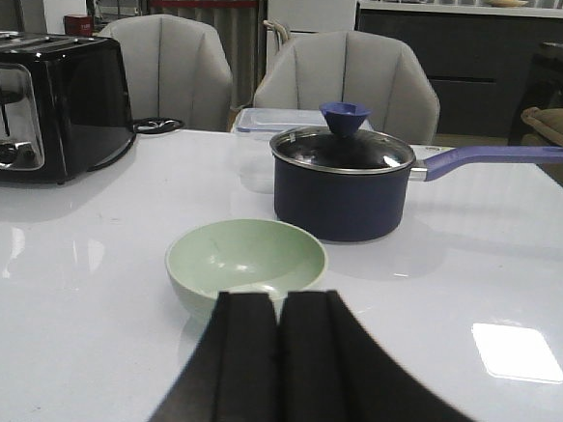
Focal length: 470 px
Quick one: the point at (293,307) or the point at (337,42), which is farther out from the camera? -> The point at (337,42), I'd say.
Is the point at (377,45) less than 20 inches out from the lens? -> nope
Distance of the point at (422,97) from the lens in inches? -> I'd estimate 50.7 inches.
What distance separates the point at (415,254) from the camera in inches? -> Roughly 21.2 inches from the viewpoint.
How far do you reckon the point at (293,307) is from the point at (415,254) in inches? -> Just about 17.9 inches.
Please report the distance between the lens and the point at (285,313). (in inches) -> Close to 4.2 inches.
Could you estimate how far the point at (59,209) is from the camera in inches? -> Depth: 23.3 inches.
